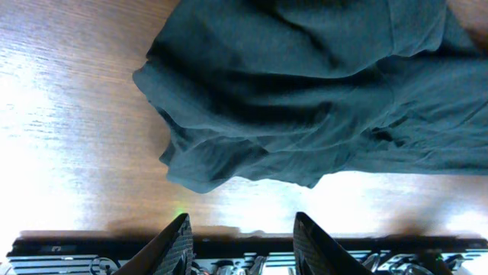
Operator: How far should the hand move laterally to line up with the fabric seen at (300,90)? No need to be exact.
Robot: Probably 2 in to the right.
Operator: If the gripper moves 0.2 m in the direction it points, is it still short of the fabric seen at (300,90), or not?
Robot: Nope.
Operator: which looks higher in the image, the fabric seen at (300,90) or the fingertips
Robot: The fabric seen at (300,90) is higher in the image.
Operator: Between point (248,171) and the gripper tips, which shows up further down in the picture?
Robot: In the picture, the gripper tips appear further down.
